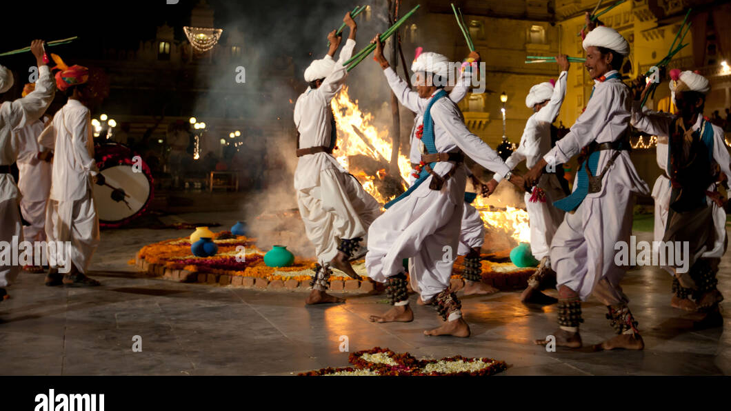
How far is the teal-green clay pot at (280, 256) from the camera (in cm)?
836.7
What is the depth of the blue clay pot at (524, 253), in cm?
844.5
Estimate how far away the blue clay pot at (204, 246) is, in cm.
896.1
